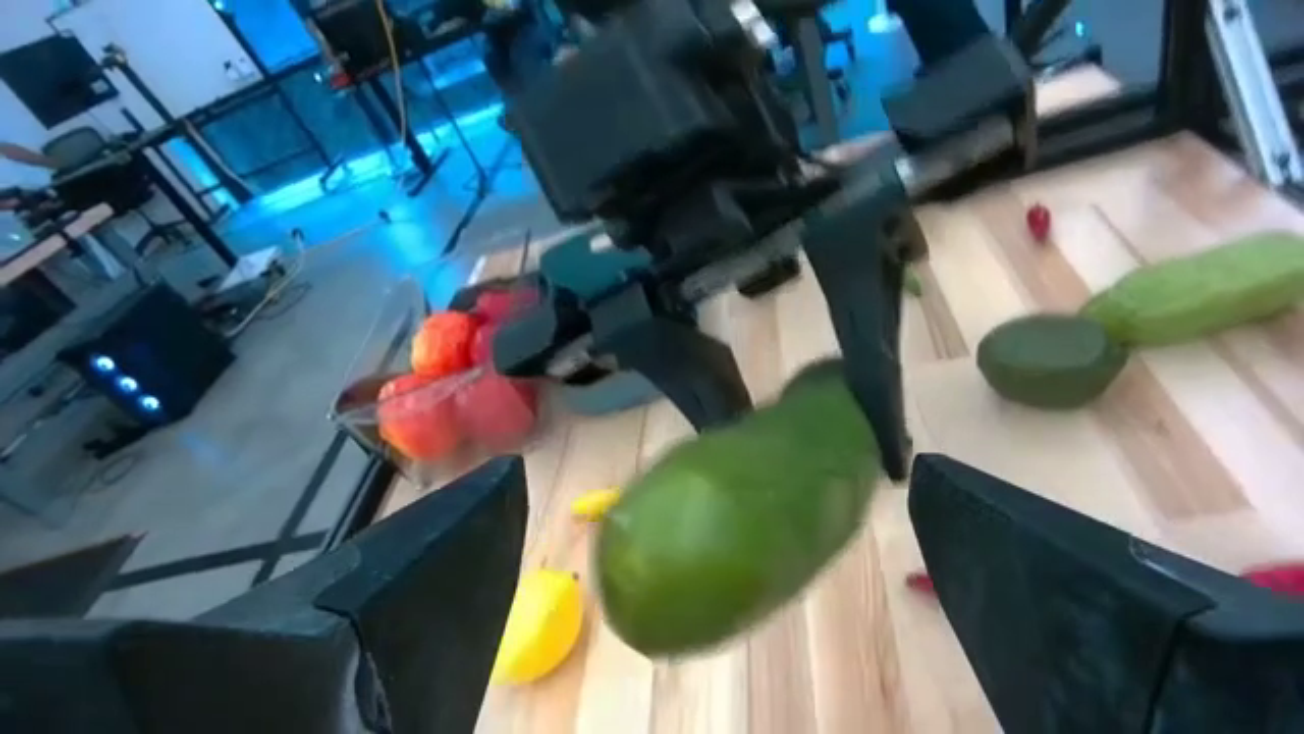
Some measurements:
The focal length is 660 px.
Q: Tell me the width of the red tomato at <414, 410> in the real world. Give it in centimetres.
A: 6.4 centimetres
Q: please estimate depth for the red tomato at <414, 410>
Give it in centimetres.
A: 52.8 centimetres
